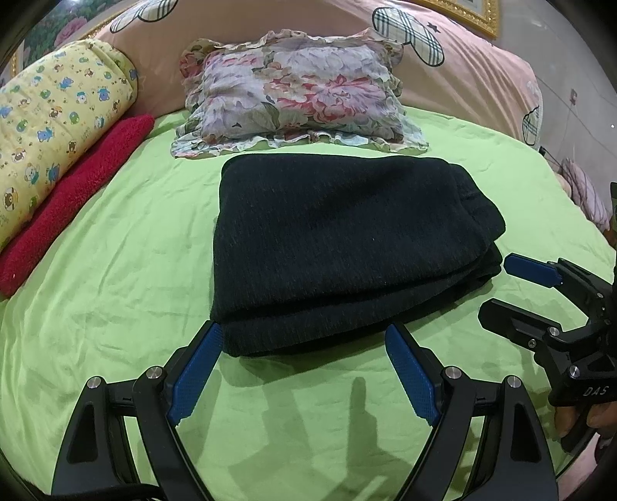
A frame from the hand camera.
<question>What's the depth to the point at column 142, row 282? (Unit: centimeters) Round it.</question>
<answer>The camera is 18 cm from the point at column 142, row 282.</answer>
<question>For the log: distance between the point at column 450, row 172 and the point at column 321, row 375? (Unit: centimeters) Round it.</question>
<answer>It's about 21 cm.</answer>
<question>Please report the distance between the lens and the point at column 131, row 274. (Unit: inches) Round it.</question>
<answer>Close to 7 in.</answer>
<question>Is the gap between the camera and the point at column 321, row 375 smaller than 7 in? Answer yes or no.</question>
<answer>Yes</answer>
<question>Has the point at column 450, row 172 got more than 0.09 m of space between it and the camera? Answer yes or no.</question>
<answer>Yes</answer>
